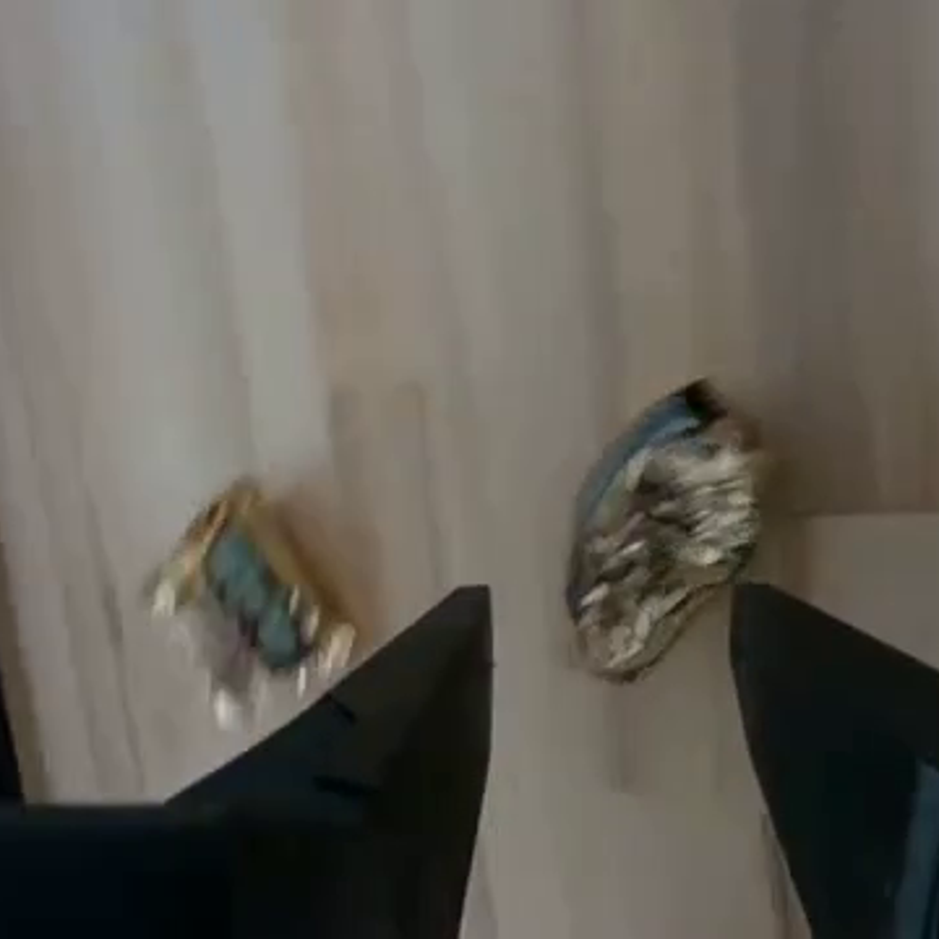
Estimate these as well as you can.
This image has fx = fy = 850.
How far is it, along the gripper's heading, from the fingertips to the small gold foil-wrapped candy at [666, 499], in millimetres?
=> 27
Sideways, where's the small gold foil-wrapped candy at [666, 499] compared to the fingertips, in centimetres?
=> right by 1.2
